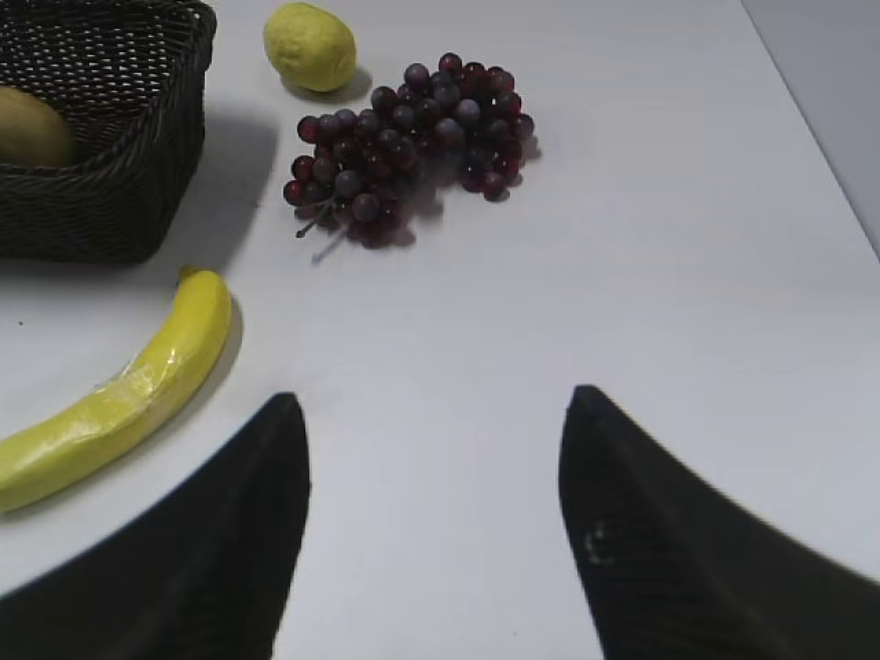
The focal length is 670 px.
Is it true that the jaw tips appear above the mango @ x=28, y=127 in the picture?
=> no
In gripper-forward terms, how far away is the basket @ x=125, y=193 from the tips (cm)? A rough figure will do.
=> 27
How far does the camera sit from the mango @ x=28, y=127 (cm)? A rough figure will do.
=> 42
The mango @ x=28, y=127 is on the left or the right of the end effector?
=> left
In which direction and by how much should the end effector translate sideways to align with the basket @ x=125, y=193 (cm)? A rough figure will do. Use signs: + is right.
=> -17
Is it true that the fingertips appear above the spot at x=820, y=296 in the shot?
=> no
